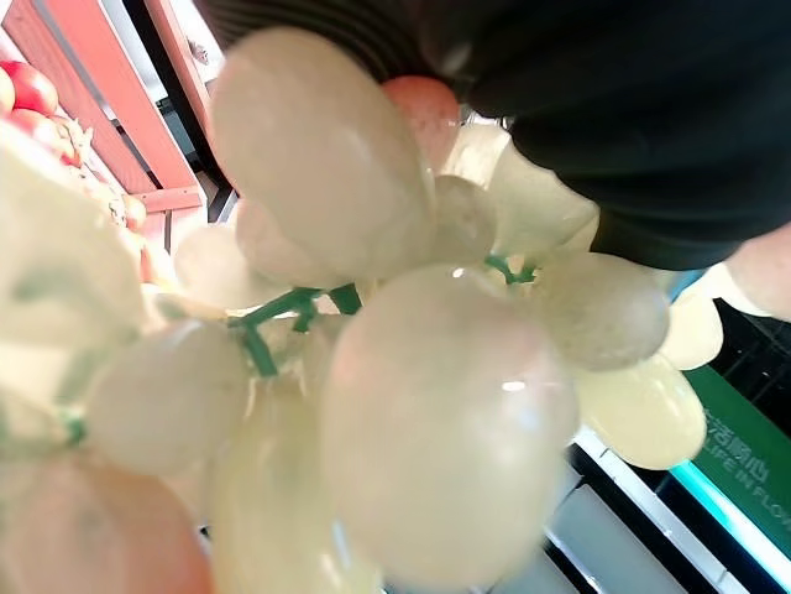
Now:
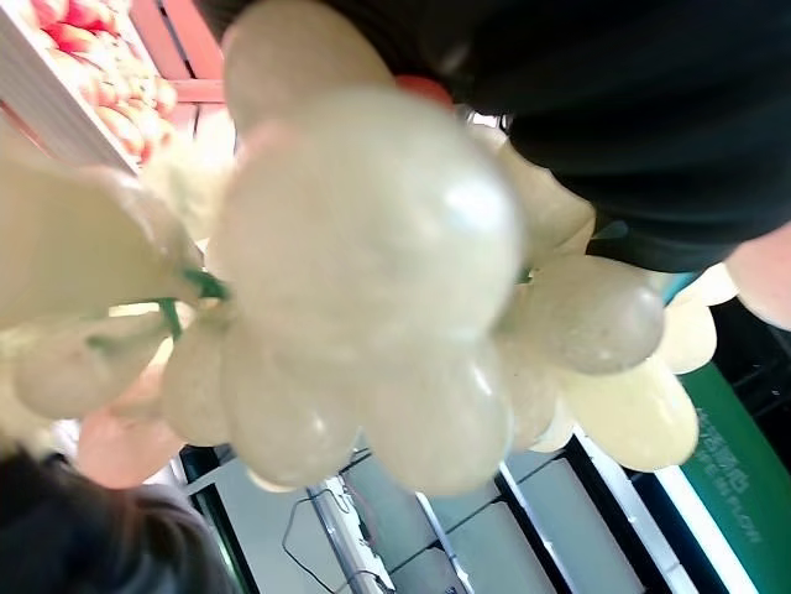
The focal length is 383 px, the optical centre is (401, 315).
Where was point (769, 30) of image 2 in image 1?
on the gripper
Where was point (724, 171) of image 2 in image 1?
on the gripper
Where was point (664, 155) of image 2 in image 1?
on the gripper
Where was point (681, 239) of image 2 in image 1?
on the gripper
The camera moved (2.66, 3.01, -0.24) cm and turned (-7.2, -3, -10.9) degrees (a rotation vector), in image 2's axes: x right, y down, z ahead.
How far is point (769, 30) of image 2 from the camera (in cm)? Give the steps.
Match in image 1: it moves with the camera, so can't triangulate
Depth ≈ 3.8 cm
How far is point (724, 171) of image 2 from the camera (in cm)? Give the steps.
Match in image 1: it moves with the camera, so can't triangulate
Depth ≈ 5.3 cm
